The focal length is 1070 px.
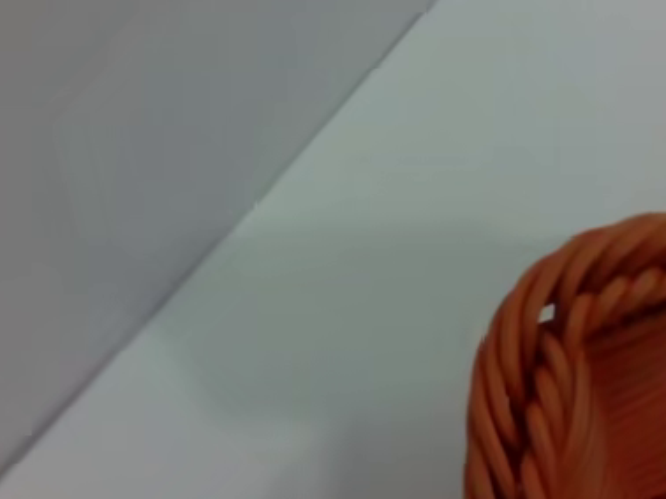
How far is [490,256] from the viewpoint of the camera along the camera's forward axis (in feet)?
0.995

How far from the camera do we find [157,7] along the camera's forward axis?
0.712 feet

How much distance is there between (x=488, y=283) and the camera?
0.987 ft

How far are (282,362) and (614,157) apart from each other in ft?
0.354

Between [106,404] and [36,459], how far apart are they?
26 millimetres

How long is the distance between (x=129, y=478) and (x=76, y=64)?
0.145 meters

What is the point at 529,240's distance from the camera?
302 millimetres

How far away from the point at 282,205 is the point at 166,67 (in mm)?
92

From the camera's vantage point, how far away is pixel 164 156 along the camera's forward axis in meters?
0.259

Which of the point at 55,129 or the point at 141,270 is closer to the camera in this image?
the point at 55,129

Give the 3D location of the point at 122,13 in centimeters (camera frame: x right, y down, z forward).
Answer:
(-4.2, -4.7, 20.9)

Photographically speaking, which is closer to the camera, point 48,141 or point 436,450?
point 48,141

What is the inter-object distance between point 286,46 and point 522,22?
85 mm

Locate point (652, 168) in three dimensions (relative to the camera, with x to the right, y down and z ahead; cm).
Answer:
(8.6, -2.2, 29.9)

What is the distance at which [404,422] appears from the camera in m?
0.297

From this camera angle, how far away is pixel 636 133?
0.996ft

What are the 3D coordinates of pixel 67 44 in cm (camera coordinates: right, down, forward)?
(-5.1, -3.9, 20.2)

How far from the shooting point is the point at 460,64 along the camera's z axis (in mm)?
321

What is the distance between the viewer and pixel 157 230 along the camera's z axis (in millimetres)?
281

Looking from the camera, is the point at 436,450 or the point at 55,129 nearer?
the point at 55,129

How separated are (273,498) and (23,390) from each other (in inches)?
2.96
